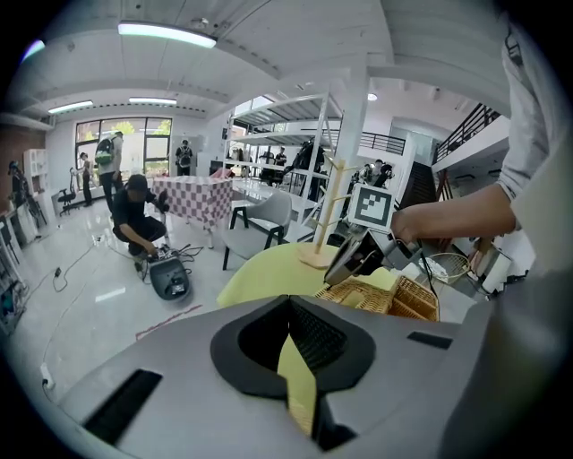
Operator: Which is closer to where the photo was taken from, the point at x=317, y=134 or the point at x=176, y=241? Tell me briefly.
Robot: The point at x=317, y=134, I think.
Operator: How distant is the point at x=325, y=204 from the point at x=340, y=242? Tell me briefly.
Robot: Roughly 1.9 ft in a straight line.
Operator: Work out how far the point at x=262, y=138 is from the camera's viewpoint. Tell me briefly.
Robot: About 5.8 ft.
